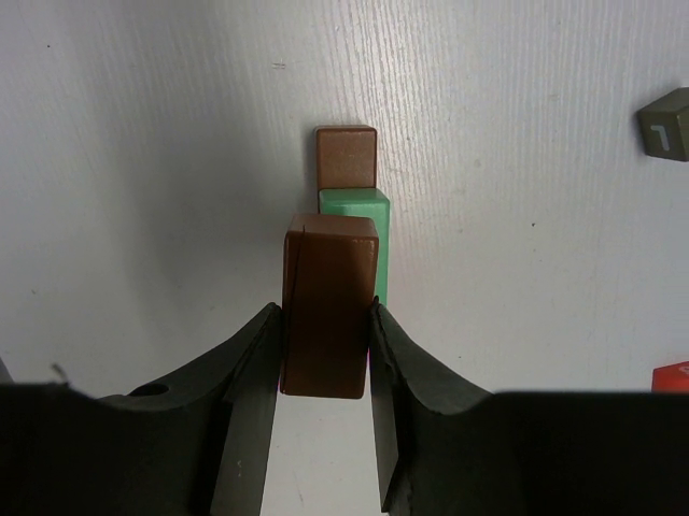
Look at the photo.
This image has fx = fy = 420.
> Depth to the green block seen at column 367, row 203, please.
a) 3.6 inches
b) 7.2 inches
b
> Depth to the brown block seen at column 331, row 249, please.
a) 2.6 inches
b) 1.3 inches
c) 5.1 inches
c
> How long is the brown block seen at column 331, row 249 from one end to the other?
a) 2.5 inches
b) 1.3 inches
a
